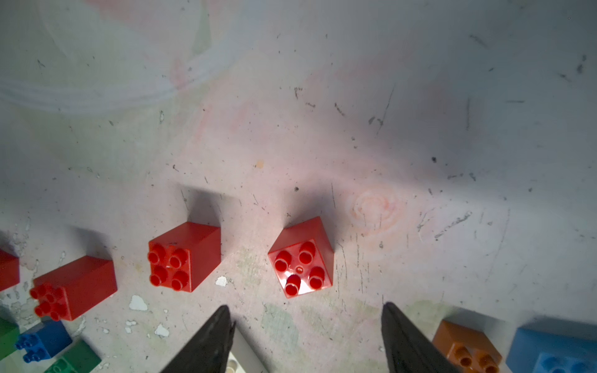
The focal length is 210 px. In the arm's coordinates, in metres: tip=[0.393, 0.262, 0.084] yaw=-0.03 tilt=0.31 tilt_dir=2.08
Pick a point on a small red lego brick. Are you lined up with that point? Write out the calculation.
Small red lego brick: at (301, 253)
Spot straight below the gripper: (311, 270)
Offset right in the image ≈ -0.006 m
Offset up in the image ≈ 0.009 m
Image right, in the arm's axes = (cos(yaw), sin(yaw)) = (cos(-0.03), sin(-0.03)) = (1.000, -0.030)
Image up, in the arm's axes = (-sin(yaw), cos(yaw)) = (0.030, 1.000)
Move = offset right · image right + offset up · image up = -0.006 · (1.000, -0.030) + 0.009 · (0.030, 1.000) = (-0.006, 0.009) m
New position = tip + move = (0.393, 0.262) + (-0.006, 0.009) = (0.387, 0.271) m
Distance to move = √((-0.006)² + 0.009²) = 0.011 m
Lined up (within 0.02 m)? 0.011 < 0.02, so yes
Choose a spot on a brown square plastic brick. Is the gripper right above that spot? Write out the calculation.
Brown square plastic brick: at (465, 346)
Spot straight below the gripper: (311, 270)
Offset right in the image ≈ 0.106 m
Offset up in the image ≈ -0.058 m
Image right, in the arm's axes = (cos(yaw), sin(yaw)) = (cos(-0.03), sin(-0.03)) = (1.000, -0.030)
Image up, in the arm's axes = (-sin(yaw), cos(yaw)) = (0.030, 1.000)
Move = offset right · image right + offset up · image up = 0.106 · (1.000, -0.030) + (-0.058) · (0.030, 1.000) = (0.104, -0.061) m
New position = tip + move = (0.393, 0.262) + (0.104, -0.061) = (0.497, 0.201) m
Distance to move = √(0.104² + (-0.061)²) = 0.121 m
Lined up (within 0.02 m)? 0.121 ≥ 0.02, so no
